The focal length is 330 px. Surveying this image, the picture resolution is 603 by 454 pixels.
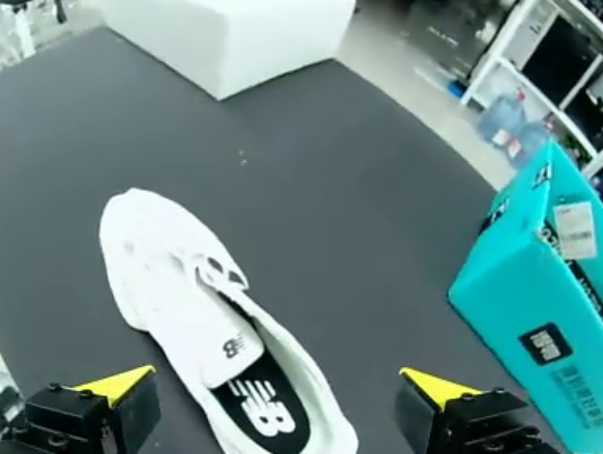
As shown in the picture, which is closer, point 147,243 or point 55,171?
point 147,243

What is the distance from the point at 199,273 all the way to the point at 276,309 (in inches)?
4.25

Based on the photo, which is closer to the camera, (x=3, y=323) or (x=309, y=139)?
(x=3, y=323)

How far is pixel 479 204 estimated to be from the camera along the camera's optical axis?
50.2cm

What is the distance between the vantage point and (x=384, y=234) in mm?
403

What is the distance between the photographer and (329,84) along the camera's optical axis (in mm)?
558

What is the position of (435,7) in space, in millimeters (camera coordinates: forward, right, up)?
(2593, 1350, 2203)

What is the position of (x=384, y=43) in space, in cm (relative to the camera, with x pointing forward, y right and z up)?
(267.9, 78.3, 170.0)

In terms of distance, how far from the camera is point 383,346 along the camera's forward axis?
0.32 metres

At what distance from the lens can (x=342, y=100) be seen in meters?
0.54

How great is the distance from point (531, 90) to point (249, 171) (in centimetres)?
258.2

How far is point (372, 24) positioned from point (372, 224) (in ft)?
10.85

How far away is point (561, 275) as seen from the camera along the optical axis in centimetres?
24.9

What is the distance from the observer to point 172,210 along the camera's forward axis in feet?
0.90

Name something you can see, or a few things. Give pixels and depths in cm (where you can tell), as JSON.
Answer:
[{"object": "insole", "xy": [270, 413]}, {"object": "tongue", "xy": [227, 346], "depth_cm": 20.9}]

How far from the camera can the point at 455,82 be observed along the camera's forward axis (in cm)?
254.3

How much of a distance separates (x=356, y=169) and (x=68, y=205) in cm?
36.7

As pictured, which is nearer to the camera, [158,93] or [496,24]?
[158,93]
